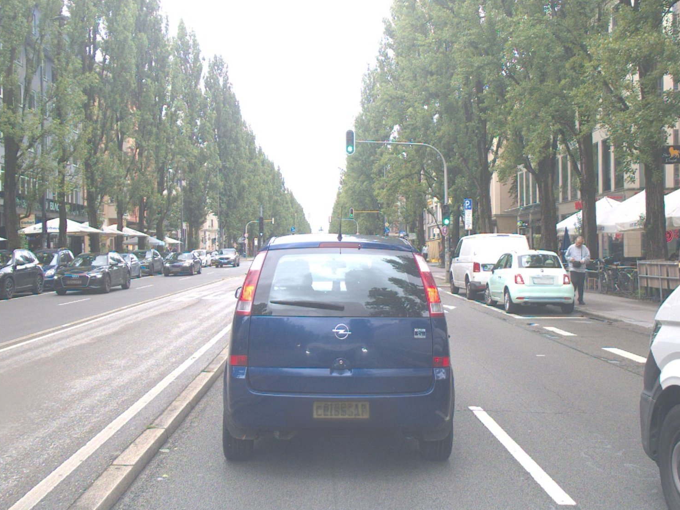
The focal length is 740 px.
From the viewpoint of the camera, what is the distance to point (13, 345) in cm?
1110

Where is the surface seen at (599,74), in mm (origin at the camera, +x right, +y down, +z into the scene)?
(6521, -4310, 18574)

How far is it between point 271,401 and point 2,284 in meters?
22.7

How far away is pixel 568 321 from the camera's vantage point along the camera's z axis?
15610 mm

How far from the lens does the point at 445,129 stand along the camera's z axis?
45.9 metres

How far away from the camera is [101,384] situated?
308 inches

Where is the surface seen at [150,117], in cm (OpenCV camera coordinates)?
(-1578, -1090, 6160)

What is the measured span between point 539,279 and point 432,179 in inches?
1722

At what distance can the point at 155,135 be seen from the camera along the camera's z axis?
7056 centimetres

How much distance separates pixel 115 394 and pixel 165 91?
63.8 meters

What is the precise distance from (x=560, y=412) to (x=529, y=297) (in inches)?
432

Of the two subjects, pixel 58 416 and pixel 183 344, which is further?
pixel 183 344

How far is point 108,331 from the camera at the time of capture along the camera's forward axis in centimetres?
1292

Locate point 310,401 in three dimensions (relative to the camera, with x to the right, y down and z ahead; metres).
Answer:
(-0.20, 0.95, 5.03)

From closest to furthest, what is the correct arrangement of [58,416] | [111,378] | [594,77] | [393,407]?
1. [393,407]
2. [58,416]
3. [111,378]
4. [594,77]

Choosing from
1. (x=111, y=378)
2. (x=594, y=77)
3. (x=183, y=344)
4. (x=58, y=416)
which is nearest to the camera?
(x=58, y=416)

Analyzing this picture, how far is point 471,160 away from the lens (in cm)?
4430

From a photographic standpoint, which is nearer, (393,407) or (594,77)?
(393,407)

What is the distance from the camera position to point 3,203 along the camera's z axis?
152 ft

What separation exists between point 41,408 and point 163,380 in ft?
5.20

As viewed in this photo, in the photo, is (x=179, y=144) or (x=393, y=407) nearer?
(x=393, y=407)

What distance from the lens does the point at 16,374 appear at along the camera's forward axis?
27.6ft

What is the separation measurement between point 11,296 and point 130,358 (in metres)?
17.9
